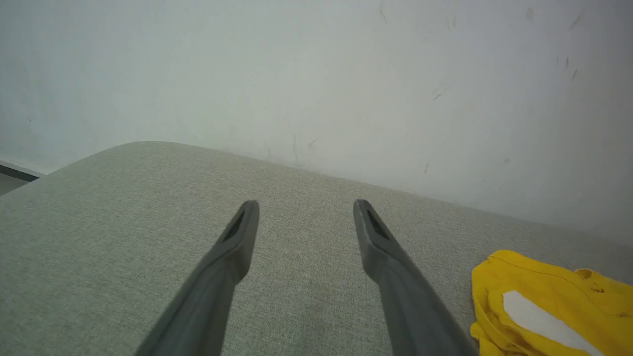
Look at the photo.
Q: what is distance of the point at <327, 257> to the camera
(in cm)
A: ~21.2 cm
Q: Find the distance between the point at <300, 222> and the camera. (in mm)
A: ~251 mm
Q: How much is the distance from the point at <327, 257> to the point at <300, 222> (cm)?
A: ~5.2 cm
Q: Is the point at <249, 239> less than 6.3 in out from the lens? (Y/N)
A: Y
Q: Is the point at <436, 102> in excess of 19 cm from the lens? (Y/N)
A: Y
